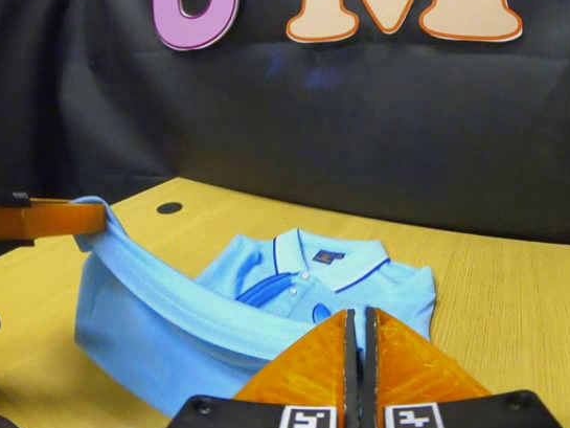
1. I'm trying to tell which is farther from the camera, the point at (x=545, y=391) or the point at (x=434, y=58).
point at (x=434, y=58)
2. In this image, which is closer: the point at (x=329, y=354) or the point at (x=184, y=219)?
point at (x=329, y=354)
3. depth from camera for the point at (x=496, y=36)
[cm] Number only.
33.0
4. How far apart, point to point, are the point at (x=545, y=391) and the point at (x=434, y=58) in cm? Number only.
50.4
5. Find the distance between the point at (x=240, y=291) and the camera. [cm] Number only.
43.5
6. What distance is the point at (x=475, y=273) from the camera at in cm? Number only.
40.4
